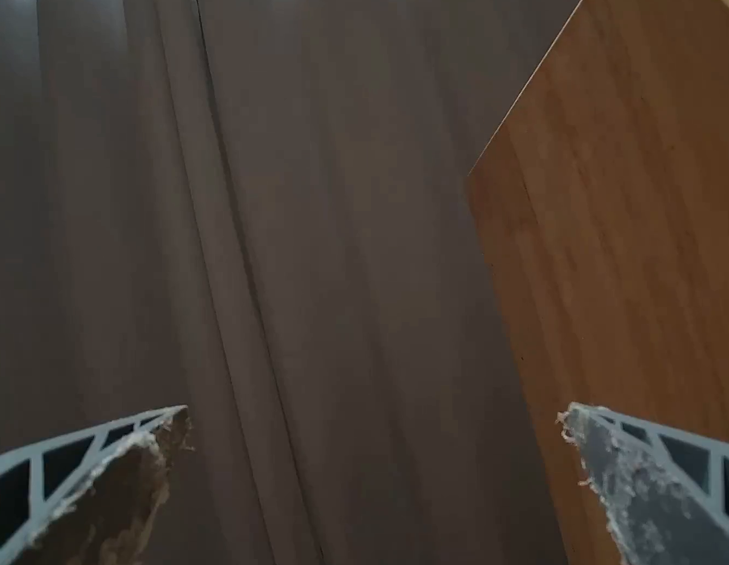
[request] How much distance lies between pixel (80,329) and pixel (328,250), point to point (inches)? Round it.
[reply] 19 inches
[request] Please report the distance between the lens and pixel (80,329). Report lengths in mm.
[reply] 942 millimetres
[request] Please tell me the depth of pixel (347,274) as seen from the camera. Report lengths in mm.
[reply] 972 millimetres
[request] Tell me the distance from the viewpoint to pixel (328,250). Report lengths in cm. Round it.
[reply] 98 centimetres
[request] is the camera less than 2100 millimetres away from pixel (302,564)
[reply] Yes
